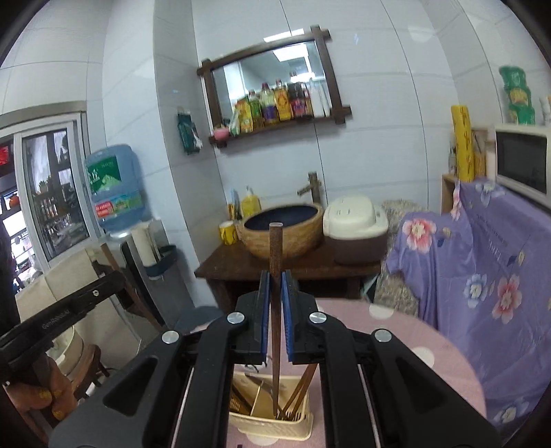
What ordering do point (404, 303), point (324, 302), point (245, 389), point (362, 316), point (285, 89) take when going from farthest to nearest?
point (285, 89) → point (404, 303) → point (324, 302) → point (362, 316) → point (245, 389)

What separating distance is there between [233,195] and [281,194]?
0.923 feet

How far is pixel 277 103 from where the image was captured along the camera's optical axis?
0.923 m

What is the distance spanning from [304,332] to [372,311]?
519 mm

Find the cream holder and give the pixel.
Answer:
[272, 427]

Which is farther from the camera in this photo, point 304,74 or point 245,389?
point 304,74

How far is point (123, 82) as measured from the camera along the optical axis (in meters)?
0.724

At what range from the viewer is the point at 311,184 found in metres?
1.019

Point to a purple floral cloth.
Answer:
[482, 269]

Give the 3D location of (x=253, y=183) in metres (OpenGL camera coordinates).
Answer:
(-0.120, 0.226, -1.193)

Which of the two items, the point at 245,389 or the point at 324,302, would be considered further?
the point at 324,302

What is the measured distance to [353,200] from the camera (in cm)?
79.8

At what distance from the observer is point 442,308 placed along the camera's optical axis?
52.9cm

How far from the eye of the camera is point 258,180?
1181 mm

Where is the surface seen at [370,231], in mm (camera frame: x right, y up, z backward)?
(303, -28, -627)

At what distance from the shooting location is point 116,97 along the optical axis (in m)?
0.765

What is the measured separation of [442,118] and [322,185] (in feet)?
2.688

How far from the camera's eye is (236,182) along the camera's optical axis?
3.995ft

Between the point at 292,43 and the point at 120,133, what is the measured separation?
1.028 meters
